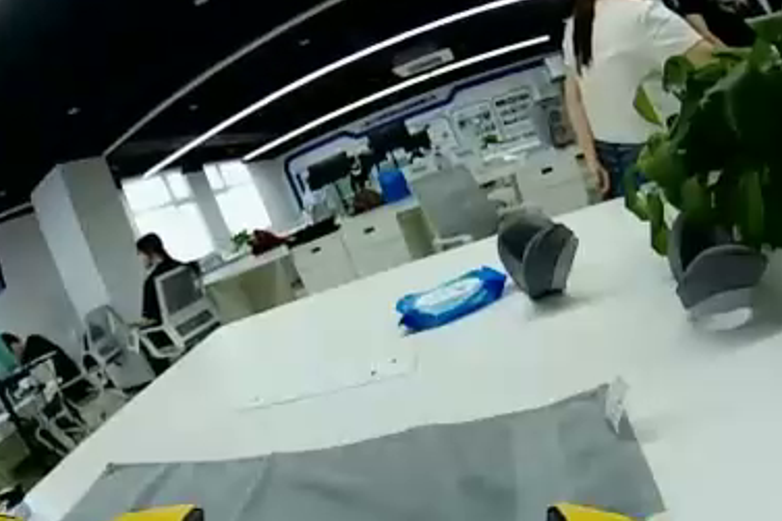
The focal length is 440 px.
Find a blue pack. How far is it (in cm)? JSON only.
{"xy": [473, 289], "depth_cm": 67.6}
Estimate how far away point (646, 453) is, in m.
0.261
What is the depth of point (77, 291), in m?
3.942
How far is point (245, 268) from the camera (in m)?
3.429
